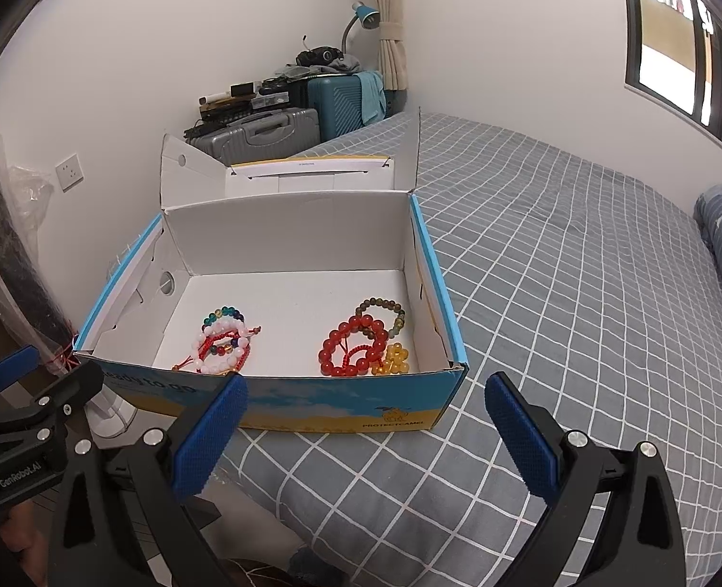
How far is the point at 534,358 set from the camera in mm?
290

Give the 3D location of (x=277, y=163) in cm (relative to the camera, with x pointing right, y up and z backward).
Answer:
(-16.5, 25.6, -52.7)

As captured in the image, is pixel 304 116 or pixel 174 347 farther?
pixel 304 116

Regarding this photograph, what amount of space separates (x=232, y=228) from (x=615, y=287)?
635mm

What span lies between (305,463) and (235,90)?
1084 mm

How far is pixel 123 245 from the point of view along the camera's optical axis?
78.4 centimetres

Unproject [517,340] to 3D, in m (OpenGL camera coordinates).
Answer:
(0.185, -0.055, -0.312)

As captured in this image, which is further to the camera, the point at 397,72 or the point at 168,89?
the point at 397,72

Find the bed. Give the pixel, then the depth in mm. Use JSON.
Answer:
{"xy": [576, 279], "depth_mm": 404}

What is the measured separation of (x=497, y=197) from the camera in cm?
63.3

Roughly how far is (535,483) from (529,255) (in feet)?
1.551

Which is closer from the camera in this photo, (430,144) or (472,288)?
(472,288)

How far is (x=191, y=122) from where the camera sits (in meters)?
0.781

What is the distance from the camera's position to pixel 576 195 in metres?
0.676

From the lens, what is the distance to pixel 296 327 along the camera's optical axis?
33.5cm

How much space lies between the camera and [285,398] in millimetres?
190

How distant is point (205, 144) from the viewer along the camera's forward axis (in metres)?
0.700

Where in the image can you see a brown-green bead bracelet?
(383, 310)

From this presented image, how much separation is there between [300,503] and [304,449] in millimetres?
52
